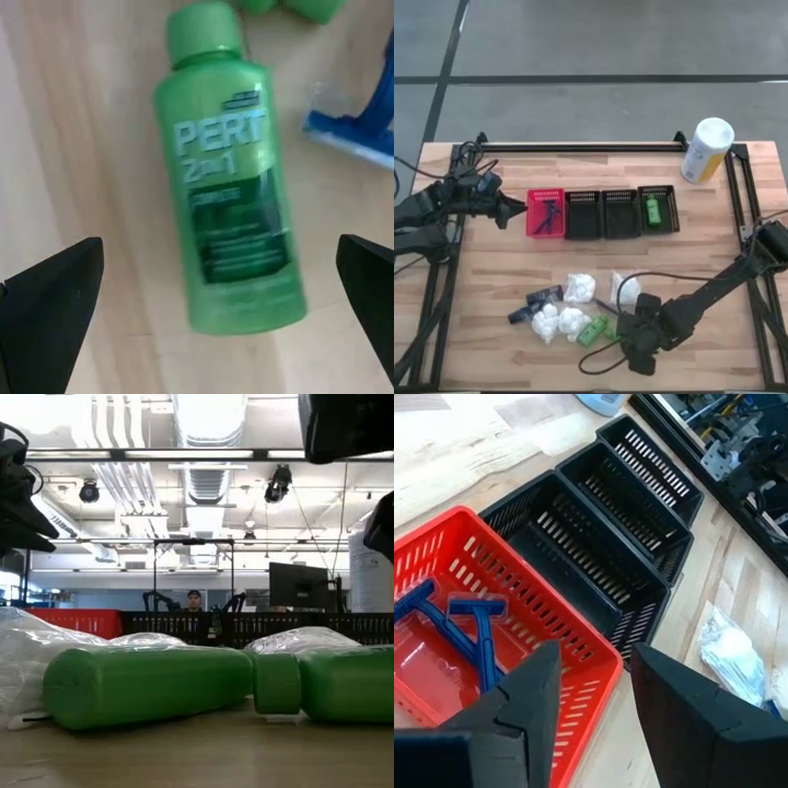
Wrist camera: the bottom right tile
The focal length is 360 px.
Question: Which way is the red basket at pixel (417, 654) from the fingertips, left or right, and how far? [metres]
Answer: left by 0.10 m

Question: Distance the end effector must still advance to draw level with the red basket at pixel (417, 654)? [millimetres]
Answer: 100 mm

